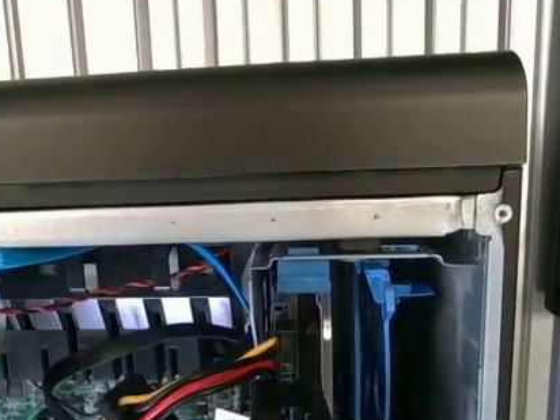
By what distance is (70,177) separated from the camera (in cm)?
14.9

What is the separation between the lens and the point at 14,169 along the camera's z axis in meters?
0.150

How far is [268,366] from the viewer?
0.575 feet

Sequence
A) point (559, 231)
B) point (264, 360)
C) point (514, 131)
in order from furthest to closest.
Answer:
1. point (559, 231)
2. point (264, 360)
3. point (514, 131)

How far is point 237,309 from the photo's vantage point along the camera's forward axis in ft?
0.739

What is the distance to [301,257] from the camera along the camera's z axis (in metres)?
0.166

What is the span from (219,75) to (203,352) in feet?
0.445

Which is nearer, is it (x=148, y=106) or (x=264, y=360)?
(x=148, y=106)

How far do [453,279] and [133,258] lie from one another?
0.409 ft

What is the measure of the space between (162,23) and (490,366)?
26.0 centimetres

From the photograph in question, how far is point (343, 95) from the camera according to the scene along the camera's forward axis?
0.147 metres

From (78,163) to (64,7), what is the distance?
21.4cm

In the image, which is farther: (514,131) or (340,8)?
(340,8)

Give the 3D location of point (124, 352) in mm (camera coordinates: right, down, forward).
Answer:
(-68, 63, 227)

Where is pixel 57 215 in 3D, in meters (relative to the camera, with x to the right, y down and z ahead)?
(-0.065, 0.002, 0.152)

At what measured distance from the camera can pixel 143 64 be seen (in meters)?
0.323

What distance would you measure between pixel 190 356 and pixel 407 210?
0.133 metres

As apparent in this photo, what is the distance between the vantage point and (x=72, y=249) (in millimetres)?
166

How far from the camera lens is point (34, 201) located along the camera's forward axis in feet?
0.498

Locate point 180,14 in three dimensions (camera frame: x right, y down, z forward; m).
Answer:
(-0.059, -0.114, 0.319)

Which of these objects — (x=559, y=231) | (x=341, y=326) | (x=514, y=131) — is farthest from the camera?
(x=559, y=231)

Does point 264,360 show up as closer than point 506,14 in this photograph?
Yes

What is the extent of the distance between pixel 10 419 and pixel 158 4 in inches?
10.86
